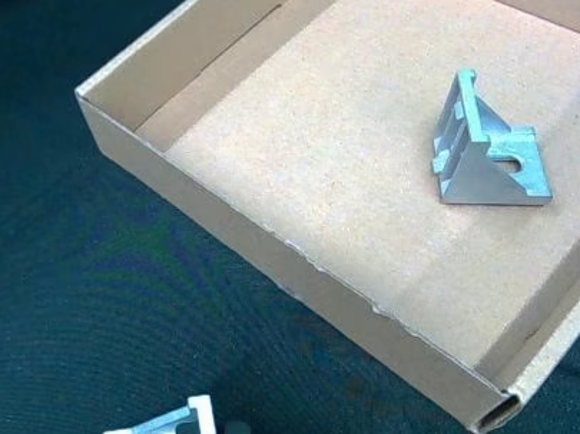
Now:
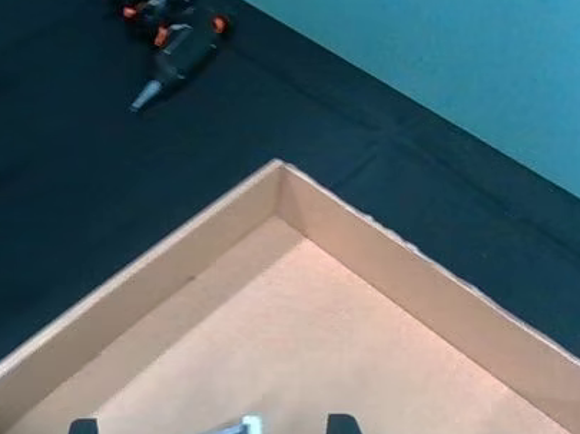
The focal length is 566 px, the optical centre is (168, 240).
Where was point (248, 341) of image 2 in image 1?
[342, 45]
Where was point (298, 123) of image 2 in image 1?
out of view
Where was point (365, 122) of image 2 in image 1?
out of view
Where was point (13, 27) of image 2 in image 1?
out of view
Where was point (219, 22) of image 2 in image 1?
out of view
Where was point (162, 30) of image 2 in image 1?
out of view
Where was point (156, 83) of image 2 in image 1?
out of view
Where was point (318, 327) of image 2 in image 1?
[410, 25]
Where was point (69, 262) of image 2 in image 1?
[157, 13]
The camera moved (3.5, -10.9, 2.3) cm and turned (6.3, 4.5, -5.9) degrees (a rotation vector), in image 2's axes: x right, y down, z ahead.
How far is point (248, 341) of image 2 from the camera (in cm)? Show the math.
Same point in image 1: (342, 45)
Lens distortion: small
Without the rotation = (342, 45) rotated by (-6.3, -4.5, 5.9) degrees = (305, 131)
Parallax in y = 131 - 341 = -210 px
Pixels from centre = 131 - 240 = -109 px
Depth = (focal length * move down - pixels from centre * move ahead) / parallax = (566 * (-10.9) - (-109) * 2.3) / (-210) = (-6169.4 - (-250.7)) / (-210) = -5918.7 / (-210) = 28.2 cm
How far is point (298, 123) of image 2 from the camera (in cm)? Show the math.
Same point in image 1: out of view, so can't triangulate
Estimated depth: about 37.7 cm
